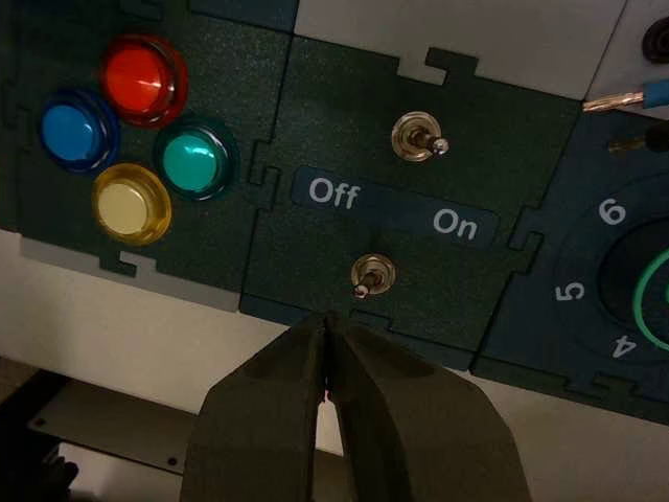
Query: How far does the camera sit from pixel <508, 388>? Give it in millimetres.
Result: 286
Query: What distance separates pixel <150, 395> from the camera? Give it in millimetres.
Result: 307
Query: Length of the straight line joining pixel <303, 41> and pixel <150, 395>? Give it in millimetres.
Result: 264
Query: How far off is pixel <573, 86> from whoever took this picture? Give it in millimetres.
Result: 153
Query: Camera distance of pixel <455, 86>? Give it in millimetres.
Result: 154
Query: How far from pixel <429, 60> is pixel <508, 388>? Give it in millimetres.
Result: 215
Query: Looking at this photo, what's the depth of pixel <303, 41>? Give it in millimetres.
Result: 151
